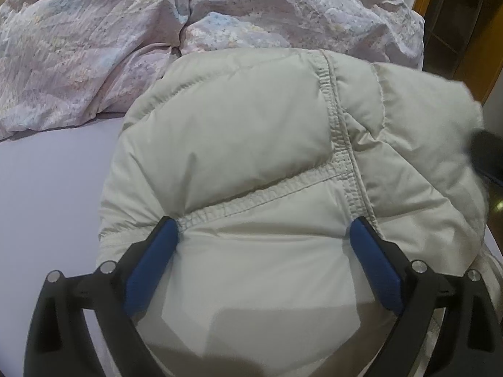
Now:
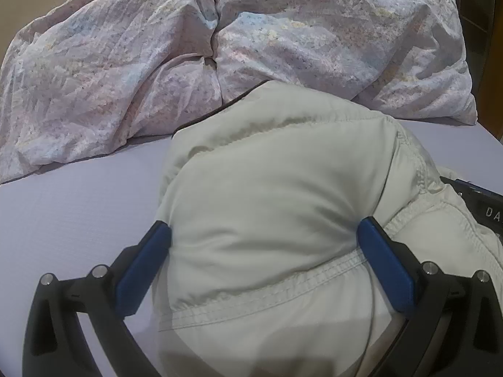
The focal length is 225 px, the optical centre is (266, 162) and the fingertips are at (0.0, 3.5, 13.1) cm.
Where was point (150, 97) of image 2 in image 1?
[121, 79]
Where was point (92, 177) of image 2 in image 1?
[65, 146]
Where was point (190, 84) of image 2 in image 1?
[156, 71]
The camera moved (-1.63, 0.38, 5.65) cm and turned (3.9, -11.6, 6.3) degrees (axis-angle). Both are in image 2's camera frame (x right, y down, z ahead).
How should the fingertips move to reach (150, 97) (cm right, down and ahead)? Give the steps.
Same point in image 1: (121, 79)
Lens distortion: too large to triangulate
Depth by eye ≈ 27.8 cm
Right of the camera ≈ -16.3 cm
Down from the camera ≈ -9.2 cm
Offset = (right, down, depth) - fingertips = (-16.3, -9.2, 27.8) - (0.0, 3.5, 13.1) = (-16.3, -12.7, 14.7) cm
If I closed now, would that point be between the fingertips? no
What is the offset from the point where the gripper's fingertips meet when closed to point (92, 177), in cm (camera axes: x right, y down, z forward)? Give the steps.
Same point in image 1: (65, 146)
Lens distortion: too large to triangulate
Depth by eye ≈ 21.6 cm
Right of the camera ≈ -21.4 cm
Down from the camera ≈ 1.9 cm
Offset = (right, down, depth) - fingertips = (-21.4, 1.9, 21.6) - (0.0, 3.5, 13.1) = (-21.4, -1.6, 8.5) cm
If I closed now, would that point be between the fingertips? no
